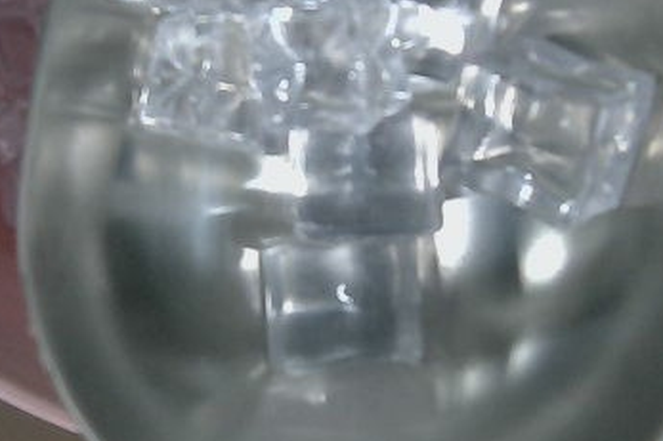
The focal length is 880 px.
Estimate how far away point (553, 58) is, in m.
0.139
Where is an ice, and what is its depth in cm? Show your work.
Location: (553, 123)
Opposite edges: (463, 105), (635, 159)
Apparent span = sqrt((635 - 463)^2 + (159 - 105)^2) = 180 px
Actual span ≈ 2.7 cm
Depth = focal length * actual span / apparent span = 880 * 2.7 / 180 = 13.2 cm
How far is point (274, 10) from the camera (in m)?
0.145
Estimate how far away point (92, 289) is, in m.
0.129
